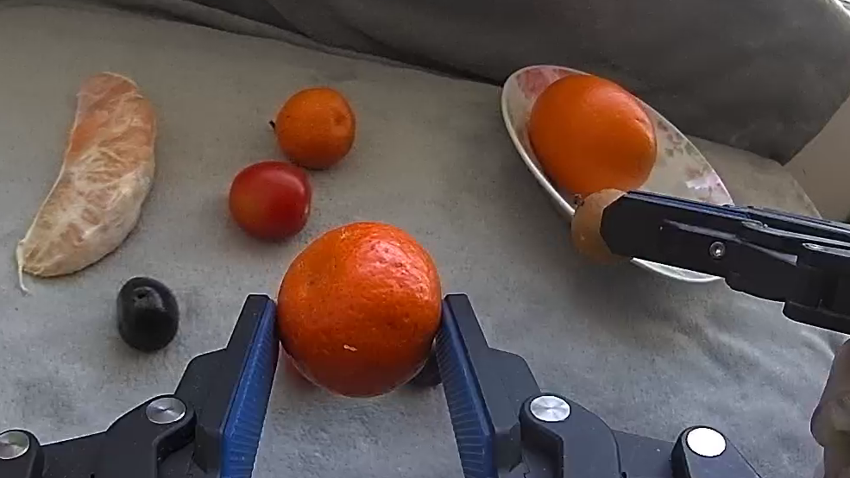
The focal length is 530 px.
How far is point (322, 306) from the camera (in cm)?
10.5
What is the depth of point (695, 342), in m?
0.231
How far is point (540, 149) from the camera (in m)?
0.275
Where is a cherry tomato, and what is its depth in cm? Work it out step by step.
Location: (269, 196)
Edges: (229, 201), (311, 201)
Span in the image = 311 − 229 = 82 px
Real span ≈ 3.2 cm
Distance = focal length × real span / span in the image = 530 × 3.2 / 82 = 20.7 cm
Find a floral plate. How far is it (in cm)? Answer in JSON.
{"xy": [681, 172], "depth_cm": 31.7}
